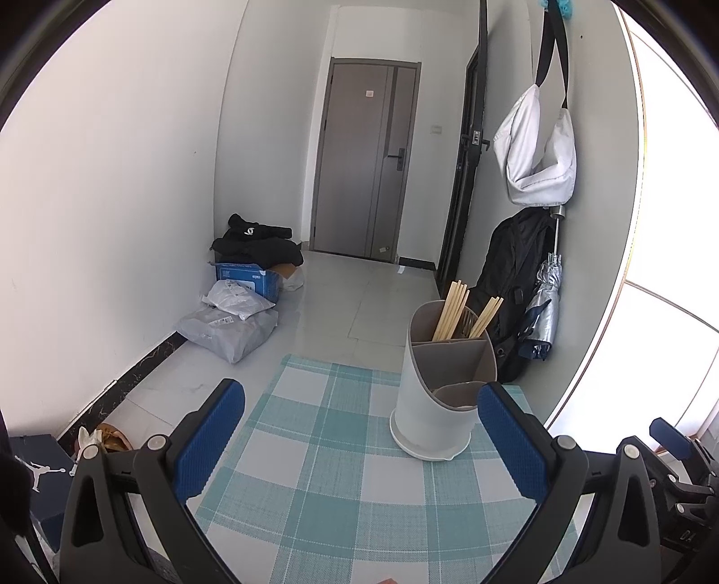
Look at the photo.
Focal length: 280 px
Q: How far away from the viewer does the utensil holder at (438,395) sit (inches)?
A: 10.6 in or so.
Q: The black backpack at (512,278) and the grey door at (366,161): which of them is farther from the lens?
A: It's the grey door.
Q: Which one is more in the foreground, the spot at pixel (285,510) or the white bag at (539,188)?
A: The spot at pixel (285,510), it seems.
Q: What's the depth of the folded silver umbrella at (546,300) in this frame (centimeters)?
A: It's about 45.7 cm away.
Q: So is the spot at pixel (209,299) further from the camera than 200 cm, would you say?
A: No.
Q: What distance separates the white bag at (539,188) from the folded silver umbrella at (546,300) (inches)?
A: I get 8.7 in.
